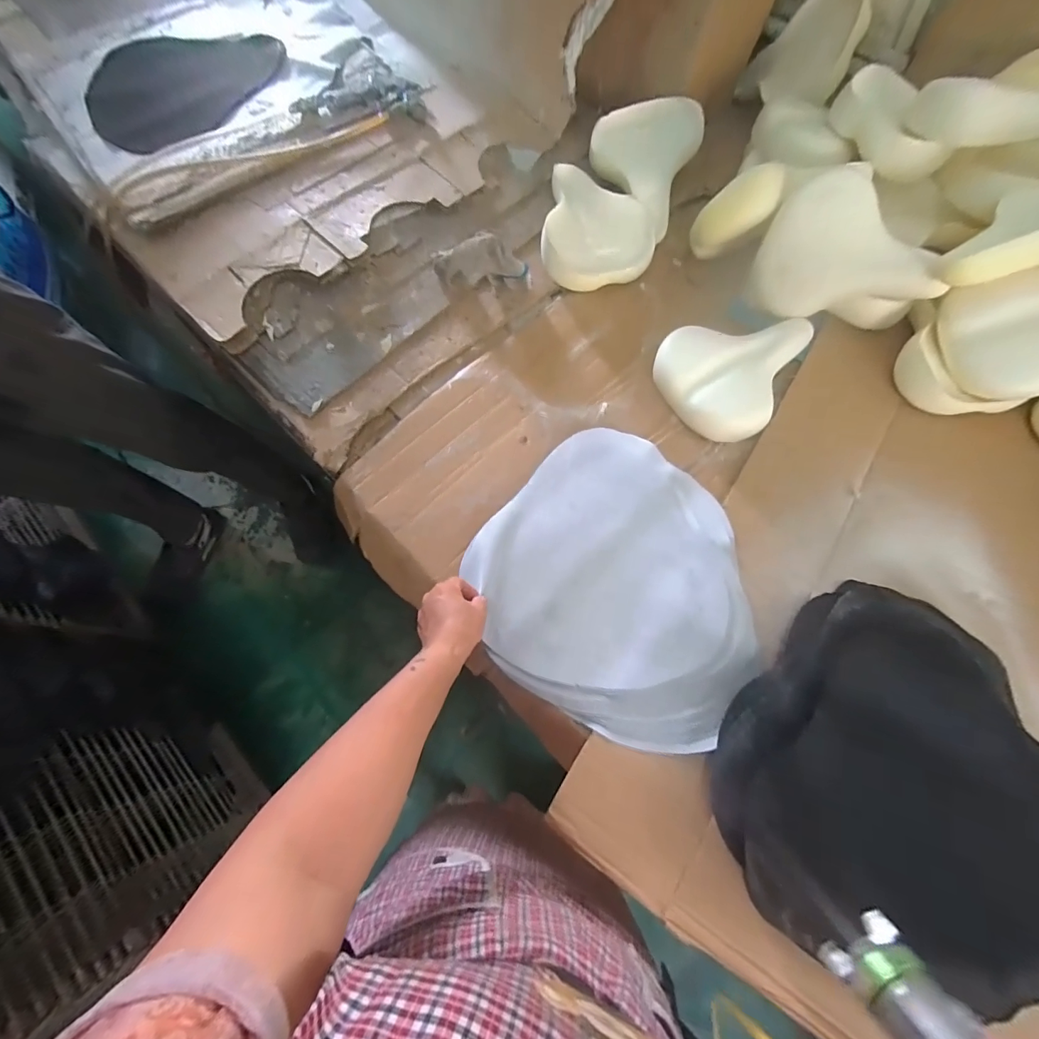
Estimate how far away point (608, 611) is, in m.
0.579
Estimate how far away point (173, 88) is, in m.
0.861
